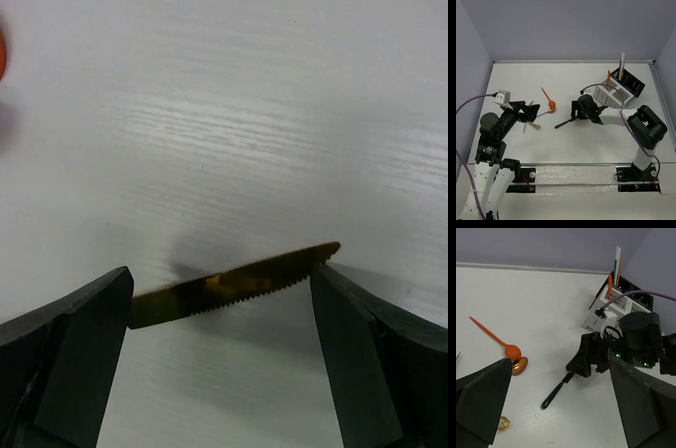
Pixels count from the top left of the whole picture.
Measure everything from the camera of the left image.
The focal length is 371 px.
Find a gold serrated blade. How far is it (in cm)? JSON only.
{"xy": [232, 282], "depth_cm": 16.0}
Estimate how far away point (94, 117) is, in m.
0.17
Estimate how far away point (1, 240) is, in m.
0.20
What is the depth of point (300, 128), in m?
0.14
